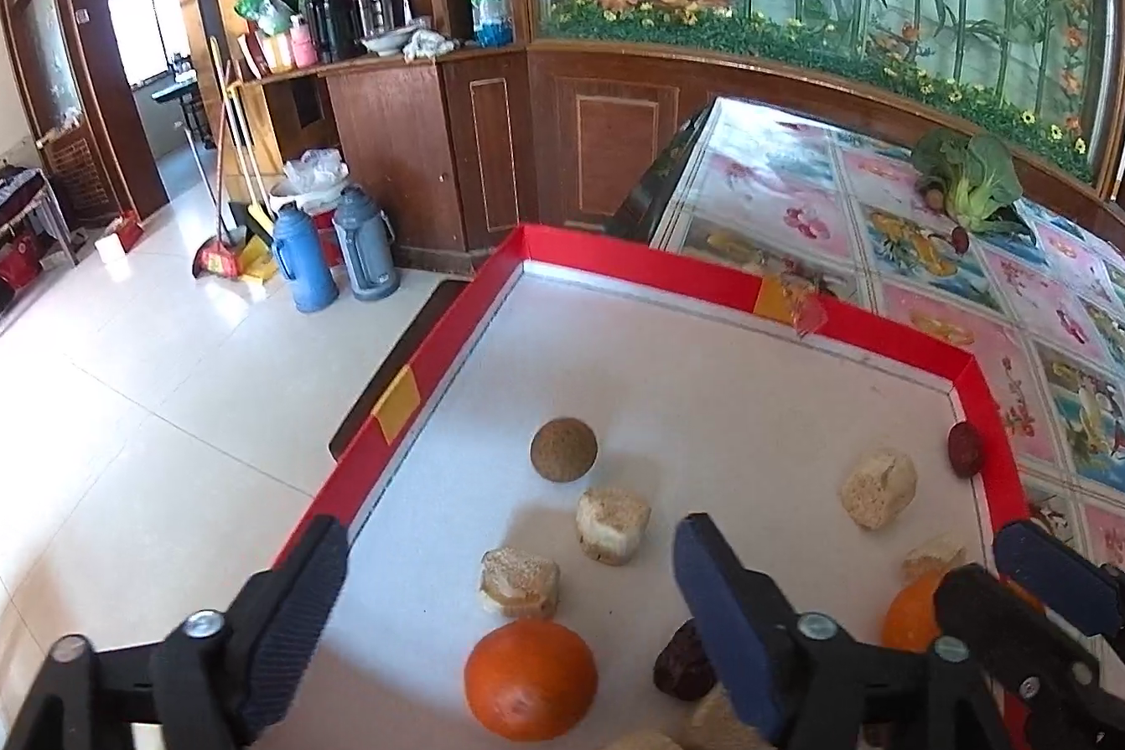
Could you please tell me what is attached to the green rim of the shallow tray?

The tray's rim is actually red, and it has pieces of yellow tape on it.

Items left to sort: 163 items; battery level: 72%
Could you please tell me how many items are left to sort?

There are 163 items left to sort.

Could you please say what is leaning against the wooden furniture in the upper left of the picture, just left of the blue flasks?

A broom and other long-handled cleaning tools

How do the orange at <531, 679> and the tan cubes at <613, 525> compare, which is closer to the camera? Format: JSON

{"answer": "orange"}

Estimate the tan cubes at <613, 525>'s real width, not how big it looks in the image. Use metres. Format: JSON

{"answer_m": 0.022}

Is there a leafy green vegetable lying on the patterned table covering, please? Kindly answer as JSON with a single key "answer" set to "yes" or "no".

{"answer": "yes"}

